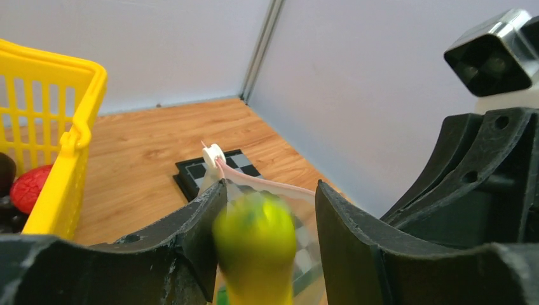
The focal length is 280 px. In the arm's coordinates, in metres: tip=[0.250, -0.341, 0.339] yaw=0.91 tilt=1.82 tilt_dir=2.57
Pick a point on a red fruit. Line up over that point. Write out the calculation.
Red fruit: at (28, 184)
Where the gripper would land: below the image
Offset right in the image: about -0.239 m
Offset up in the image: about 0.137 m
Image right, in the arm's axes = (cos(yaw), sin(yaw)) = (cos(0.91), sin(0.91)) = (0.614, 0.790)
Image up, in the arm's axes = (-sin(yaw), cos(yaw)) = (-0.790, 0.614)
Move = offset right * image right + offset up * image up = -0.239 * (0.614, 0.790) + 0.137 * (-0.790, 0.614) = (-0.255, -0.105) m
Goal = tip + move = (0.250, -0.341) + (-0.255, -0.105) = (-0.005, -0.446) m
Distance to move = sqrt((-0.255)^2 + (-0.105)^2) = 0.276 m
Lined up to begin with (within 0.02 m)? 0.276 >= 0.02, so no
